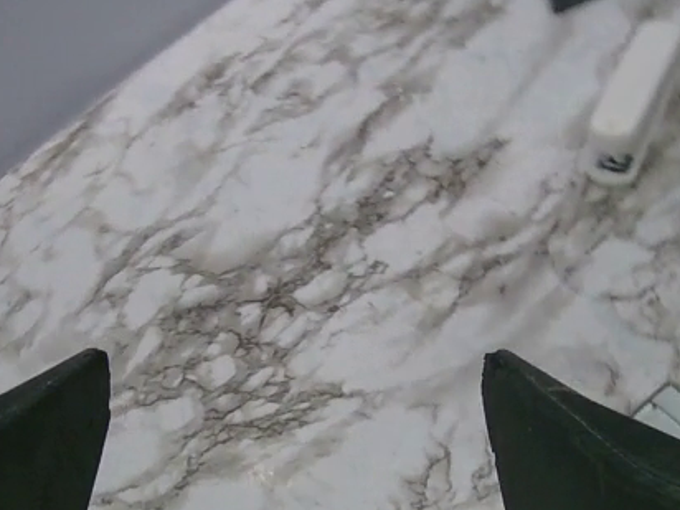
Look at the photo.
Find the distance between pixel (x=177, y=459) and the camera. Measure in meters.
It's roughly 0.428 m from the lens.
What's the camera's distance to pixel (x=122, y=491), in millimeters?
It's about 432 mm away.
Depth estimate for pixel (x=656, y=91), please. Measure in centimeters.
Looks like 38.1 cm.
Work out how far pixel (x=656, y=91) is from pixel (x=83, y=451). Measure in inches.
~14.6 in
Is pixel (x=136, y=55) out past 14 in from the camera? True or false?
True
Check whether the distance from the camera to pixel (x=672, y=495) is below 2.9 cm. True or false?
False
